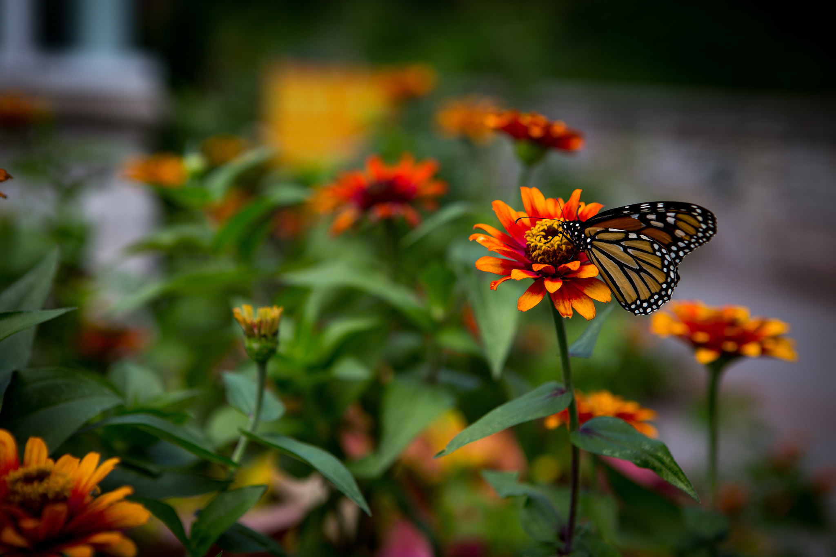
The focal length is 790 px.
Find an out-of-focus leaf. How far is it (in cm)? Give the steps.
Pixel: (365, 285)
Edge pixels: (280, 275), (425, 308)
Apparent size = √((425 - 280)² + (308 - 275)²) = 149 px
Physical size ≈ 7.9 cm
Distance = focal length · physical size / apparent size = 790 · 7.9 / 149 = 41.9 cm
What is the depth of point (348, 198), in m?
0.425
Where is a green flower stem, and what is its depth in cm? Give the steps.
Pixel: (571, 427)
Edge pixels: (551, 301), (571, 552)
Apparent size = √((571 - 551)² + (552 - 301)²) = 252 px
Physical size ≈ 10.2 cm
Distance = focal length · physical size / apparent size = 790 · 10.2 / 252 = 32.0 cm
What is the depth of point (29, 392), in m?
0.329
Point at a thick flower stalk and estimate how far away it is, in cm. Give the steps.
Pixel: (259, 354)
Edge pixels: (239, 461), (263, 307)
Apparent size = √((263 - 239)² + (461 - 307)²) = 156 px
Physical size ≈ 6.6 cm
Distance = focal length · physical size / apparent size = 790 · 6.6 / 156 = 33.4 cm
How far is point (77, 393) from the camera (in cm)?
33.1
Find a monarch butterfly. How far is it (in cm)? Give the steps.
Pixel: (641, 248)
Edge pixels: (589, 260), (717, 228)
Apparent size = √((717 - 589)² + (260 - 228)²) = 132 px
Physical size ≈ 5.7 cm
Distance = focal length · physical size / apparent size = 790 · 5.7 / 132 = 34.1 cm
